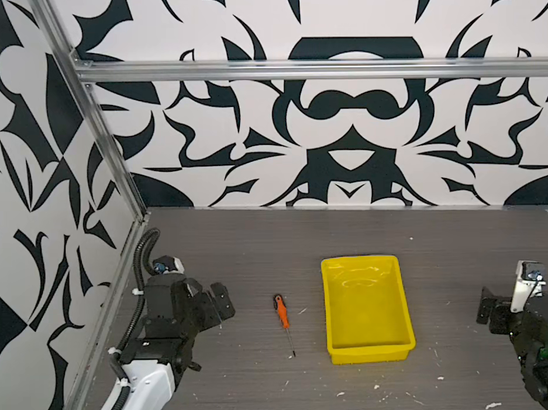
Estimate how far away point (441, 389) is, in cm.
91.8
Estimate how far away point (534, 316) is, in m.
0.660
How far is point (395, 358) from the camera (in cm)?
93.7
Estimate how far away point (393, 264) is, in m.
1.032
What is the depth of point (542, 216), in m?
1.246
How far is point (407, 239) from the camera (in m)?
1.172
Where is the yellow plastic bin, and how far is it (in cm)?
(368, 313), 102.5 cm
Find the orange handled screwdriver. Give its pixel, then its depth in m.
(283, 316), 1.003 m
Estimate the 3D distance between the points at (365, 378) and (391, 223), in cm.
47.7
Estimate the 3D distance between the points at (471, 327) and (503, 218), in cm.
40.7
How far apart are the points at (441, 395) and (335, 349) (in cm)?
23.8
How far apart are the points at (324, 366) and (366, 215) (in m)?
0.481
